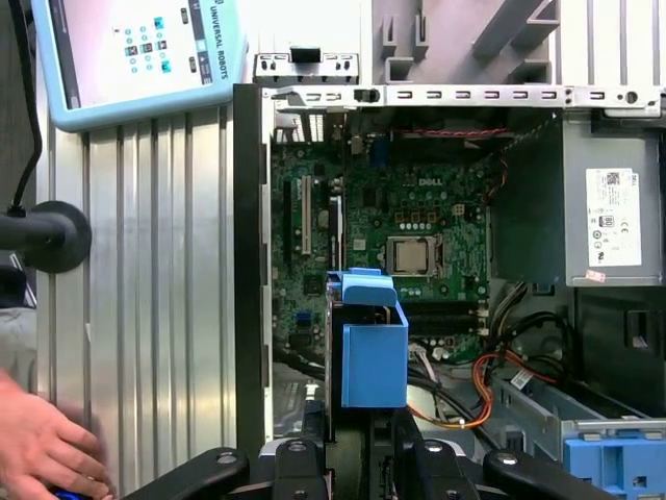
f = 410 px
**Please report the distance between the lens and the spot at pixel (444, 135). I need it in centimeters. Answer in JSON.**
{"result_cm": 32.3}

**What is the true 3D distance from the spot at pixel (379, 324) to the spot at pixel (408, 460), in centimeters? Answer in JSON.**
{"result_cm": 4.0}

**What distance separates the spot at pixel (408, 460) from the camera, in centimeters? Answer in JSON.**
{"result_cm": 11.4}

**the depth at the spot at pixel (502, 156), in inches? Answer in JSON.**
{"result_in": 17.2}

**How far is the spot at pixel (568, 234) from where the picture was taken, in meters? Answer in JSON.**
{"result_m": 0.323}

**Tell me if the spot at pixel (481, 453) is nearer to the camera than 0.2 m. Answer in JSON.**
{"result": false}

